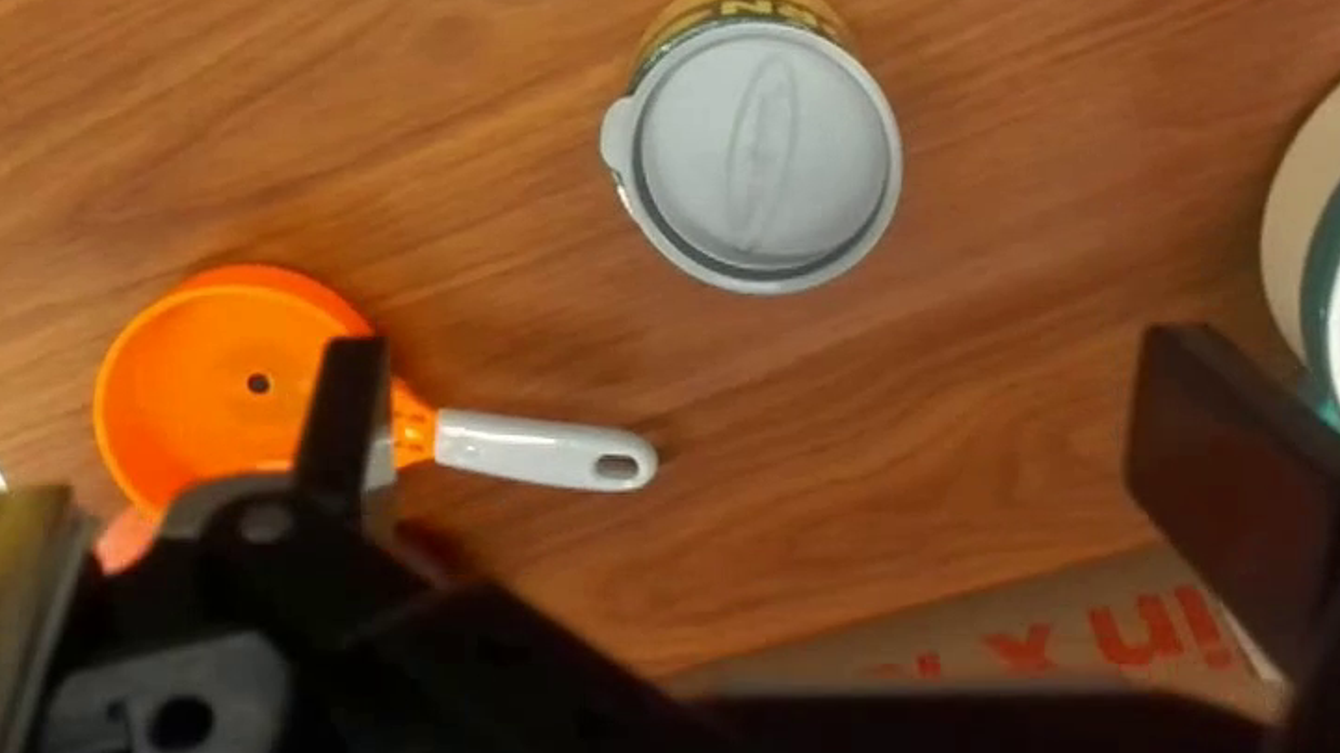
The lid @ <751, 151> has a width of 6 centimetres.
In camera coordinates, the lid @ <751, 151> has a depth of 32 centimetres.
